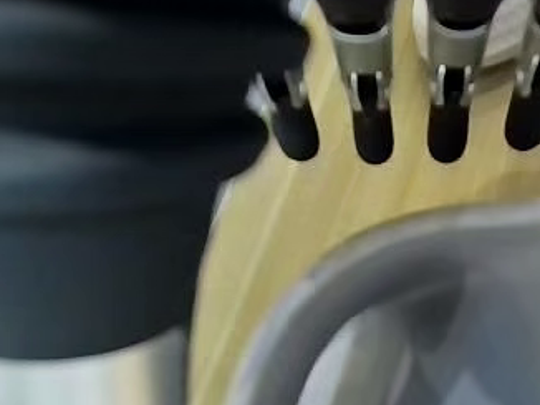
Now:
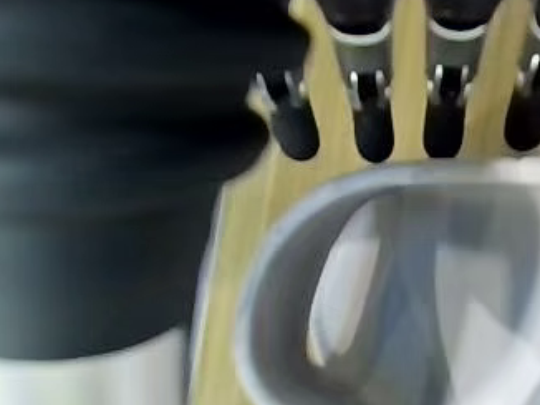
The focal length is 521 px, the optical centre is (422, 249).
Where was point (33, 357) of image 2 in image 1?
on the gripper
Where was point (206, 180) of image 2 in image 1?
on the gripper
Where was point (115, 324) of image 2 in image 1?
on the gripper
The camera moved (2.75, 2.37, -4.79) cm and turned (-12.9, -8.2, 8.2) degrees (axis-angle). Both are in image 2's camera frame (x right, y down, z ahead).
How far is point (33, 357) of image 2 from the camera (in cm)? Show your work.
Same point in image 1: it moves with the camera, so can't triangulate
Depth by eye ≈ 6.3 cm
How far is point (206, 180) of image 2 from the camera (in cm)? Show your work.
Same point in image 1: it moves with the camera, so can't triangulate
Depth by eye ≈ 6.1 cm
